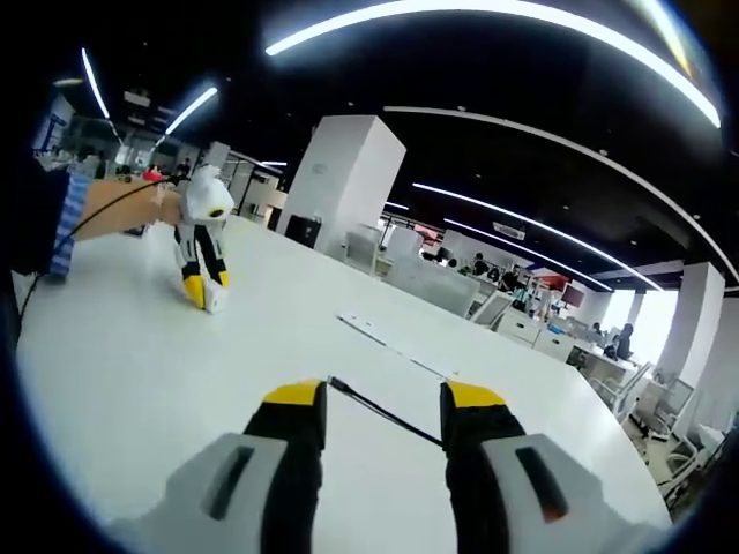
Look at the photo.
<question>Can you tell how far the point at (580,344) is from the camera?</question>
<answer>74.6 inches</answer>
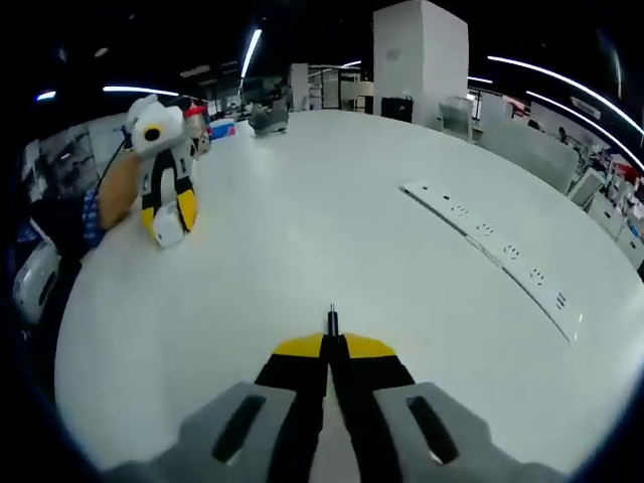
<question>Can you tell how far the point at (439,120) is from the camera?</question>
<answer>81.8 inches</answer>
